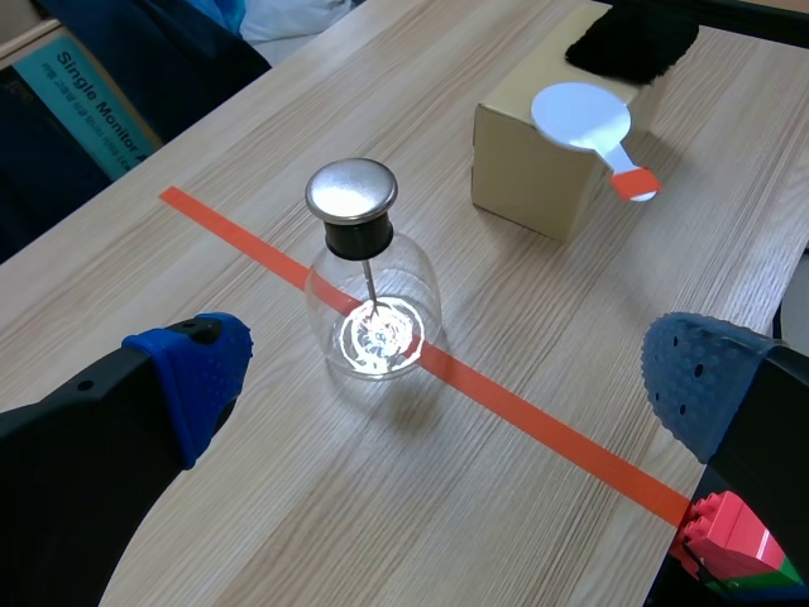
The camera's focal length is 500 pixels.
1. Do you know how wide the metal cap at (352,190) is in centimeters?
4.8 cm
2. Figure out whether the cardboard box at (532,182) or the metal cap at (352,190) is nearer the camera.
the metal cap
